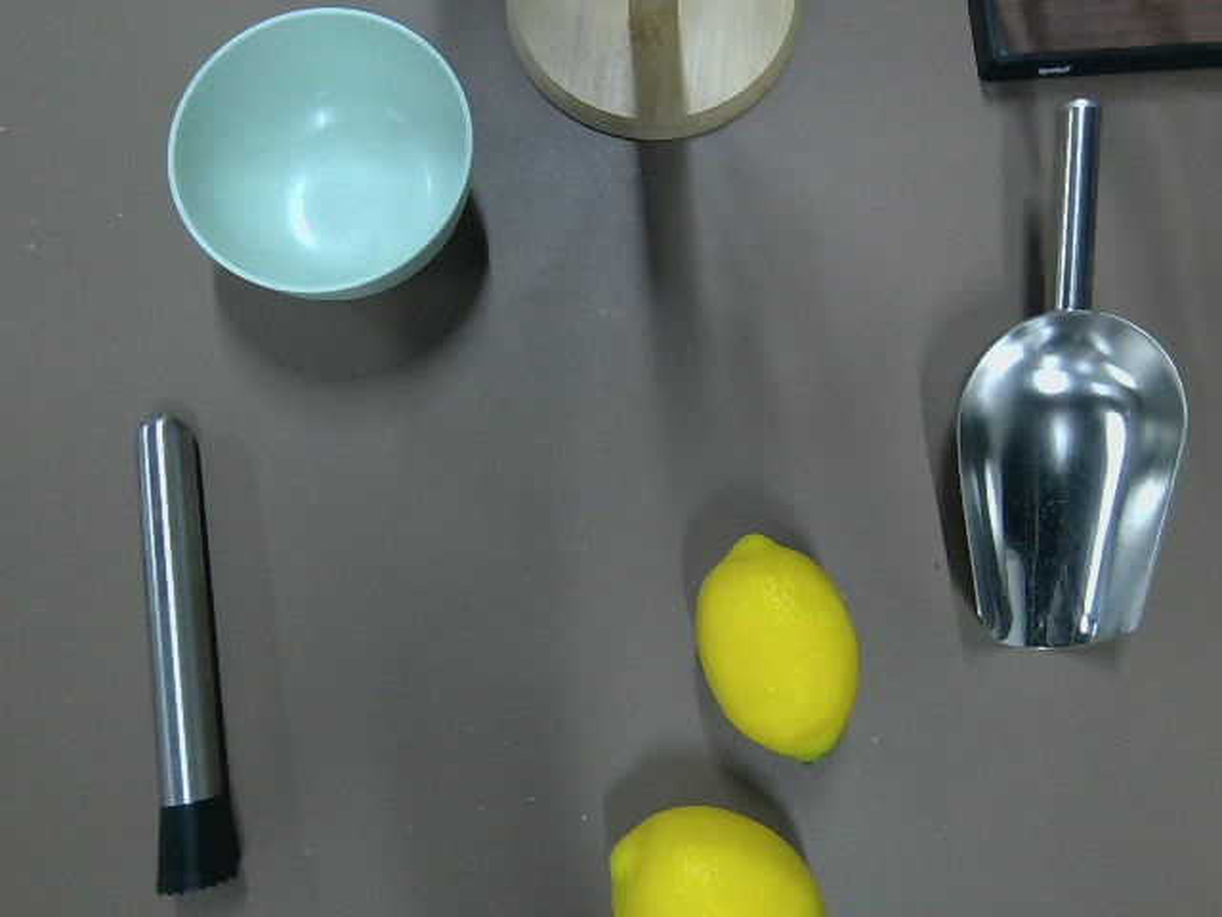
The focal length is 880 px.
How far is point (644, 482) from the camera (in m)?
0.416
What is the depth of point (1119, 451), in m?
0.381
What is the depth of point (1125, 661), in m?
0.397
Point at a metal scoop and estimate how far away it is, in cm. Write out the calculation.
Location: (1072, 409)
Opposite edges: (1073, 102), (1073, 644)
Span in the image = 644 - 102 = 542 px
Physical span: about 23.6 cm
Distance from the camera = focal length * physical span / span in the image = 880 * 23.6 / 542 = 38.3 cm
